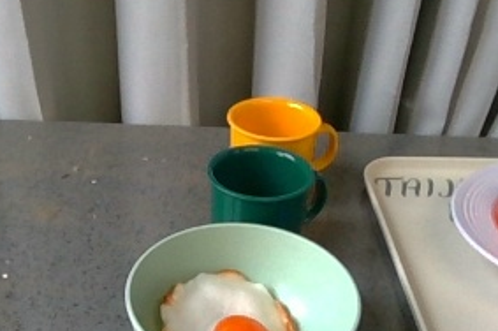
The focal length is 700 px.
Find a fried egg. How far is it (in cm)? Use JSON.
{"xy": [226, 323], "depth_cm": 41.3}
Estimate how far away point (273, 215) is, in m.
0.467
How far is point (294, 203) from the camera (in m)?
0.471
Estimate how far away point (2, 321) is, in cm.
45.2
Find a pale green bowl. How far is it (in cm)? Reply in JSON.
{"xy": [312, 282], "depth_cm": 43.2}
